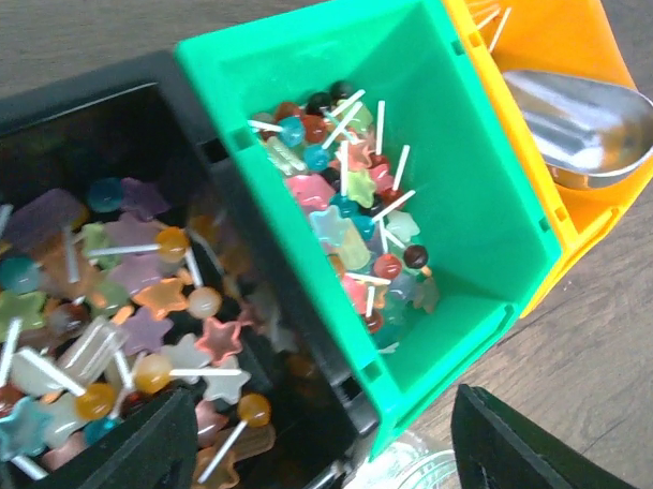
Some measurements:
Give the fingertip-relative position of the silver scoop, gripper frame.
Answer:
right 14.4 centimetres, up 4.2 centimetres, forward 16.0 centimetres
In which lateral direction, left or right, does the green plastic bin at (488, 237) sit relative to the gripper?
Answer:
right
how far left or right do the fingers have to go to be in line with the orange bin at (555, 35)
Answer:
right 14.2 centimetres
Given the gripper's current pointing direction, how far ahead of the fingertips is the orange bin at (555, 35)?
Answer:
21.6 centimetres
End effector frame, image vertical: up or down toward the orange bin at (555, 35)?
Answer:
up
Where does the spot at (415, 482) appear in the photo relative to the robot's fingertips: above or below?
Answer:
below
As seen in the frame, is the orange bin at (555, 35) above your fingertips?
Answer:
yes
